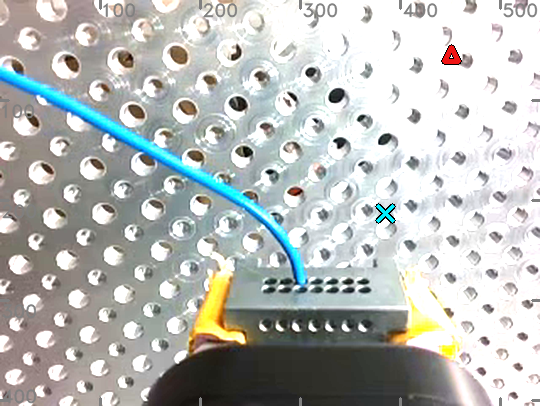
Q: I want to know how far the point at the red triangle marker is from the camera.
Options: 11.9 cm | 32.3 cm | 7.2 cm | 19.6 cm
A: 19.6 cm
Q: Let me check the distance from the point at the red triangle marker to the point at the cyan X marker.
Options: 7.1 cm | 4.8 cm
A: 7.1 cm
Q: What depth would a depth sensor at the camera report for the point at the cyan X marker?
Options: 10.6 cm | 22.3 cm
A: 22.3 cm
